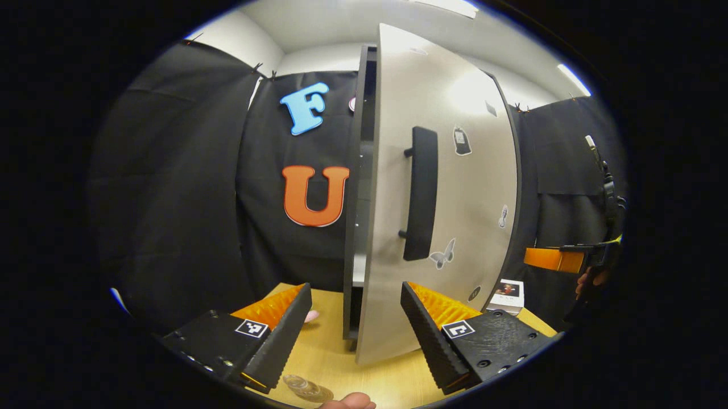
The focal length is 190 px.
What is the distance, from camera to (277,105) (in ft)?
2.491

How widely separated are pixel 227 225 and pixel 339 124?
76.1 cm

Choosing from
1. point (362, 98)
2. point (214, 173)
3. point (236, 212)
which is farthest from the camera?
point (236, 212)

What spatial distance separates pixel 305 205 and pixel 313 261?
0.990ft

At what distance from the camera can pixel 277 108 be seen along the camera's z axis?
0.761m

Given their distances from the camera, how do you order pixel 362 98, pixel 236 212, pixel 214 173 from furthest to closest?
pixel 236 212
pixel 214 173
pixel 362 98

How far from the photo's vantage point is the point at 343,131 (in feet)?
2.570

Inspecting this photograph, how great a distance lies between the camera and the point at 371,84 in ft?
0.946

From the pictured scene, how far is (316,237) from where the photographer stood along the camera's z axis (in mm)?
789

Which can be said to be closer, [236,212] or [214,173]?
[214,173]

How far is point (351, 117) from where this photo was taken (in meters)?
0.782

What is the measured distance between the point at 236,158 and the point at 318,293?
83.6 cm

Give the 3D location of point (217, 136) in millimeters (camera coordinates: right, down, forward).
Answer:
(-643, -361, 556)

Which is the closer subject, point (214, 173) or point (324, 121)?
point (214, 173)

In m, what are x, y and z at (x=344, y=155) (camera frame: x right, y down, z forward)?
(-0.077, -0.262, 0.781)

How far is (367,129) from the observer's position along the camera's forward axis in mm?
302

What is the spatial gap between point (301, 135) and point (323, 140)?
0.123 meters

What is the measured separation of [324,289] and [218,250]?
0.568 metres

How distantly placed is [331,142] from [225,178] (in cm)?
53.5

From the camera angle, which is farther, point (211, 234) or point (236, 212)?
point (236, 212)

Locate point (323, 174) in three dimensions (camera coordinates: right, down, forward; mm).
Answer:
(-171, -164, 778)

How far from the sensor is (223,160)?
623 mm

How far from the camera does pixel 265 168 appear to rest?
772 mm
